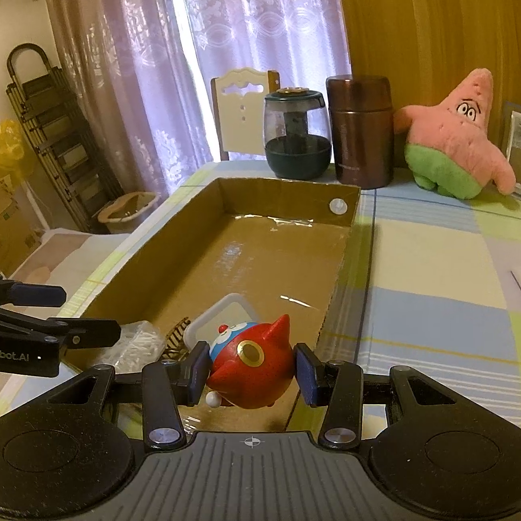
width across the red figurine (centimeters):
3.5
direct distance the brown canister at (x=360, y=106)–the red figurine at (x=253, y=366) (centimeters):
44.5
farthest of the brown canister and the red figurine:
brown canister
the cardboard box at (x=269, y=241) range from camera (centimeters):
39.9
